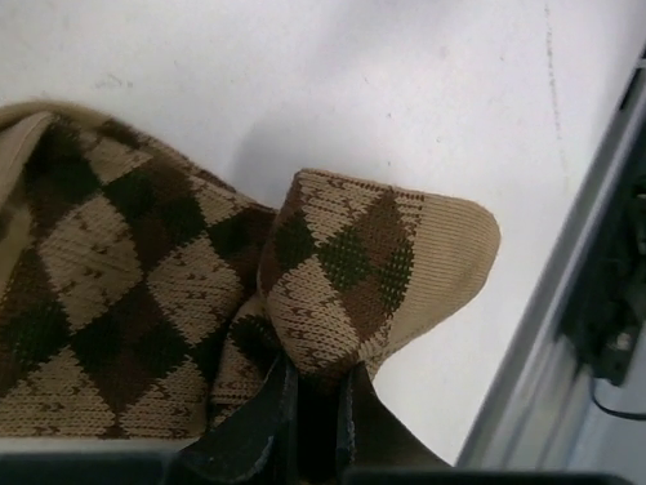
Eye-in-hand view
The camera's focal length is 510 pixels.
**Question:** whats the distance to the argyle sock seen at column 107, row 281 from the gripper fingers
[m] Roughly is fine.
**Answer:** 0.06

